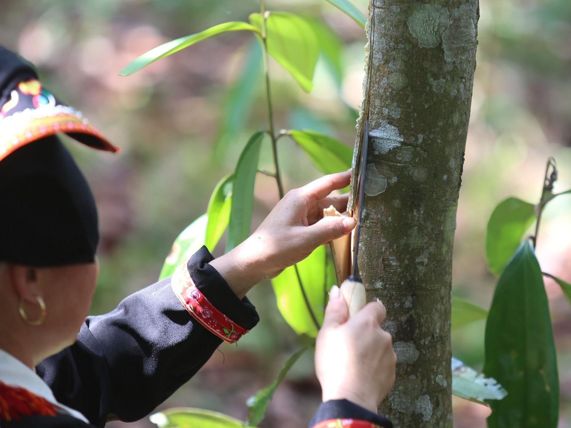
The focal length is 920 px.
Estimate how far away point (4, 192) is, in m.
0.868
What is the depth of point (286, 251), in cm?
108.2
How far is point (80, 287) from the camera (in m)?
0.930
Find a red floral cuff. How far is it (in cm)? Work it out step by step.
Position in the image: (203, 307)
Opposite edges: (172, 275), (236, 341)
Size in pixels = sqrt((236 - 172)^2 + (341 - 275)^2) = 92 px
Physical size: about 11.3 cm
Depth = focal length * physical size / size in pixels = 920 * 11.3 / 92 = 113.0 cm
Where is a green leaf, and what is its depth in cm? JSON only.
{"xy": [521, 354], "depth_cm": 117.6}
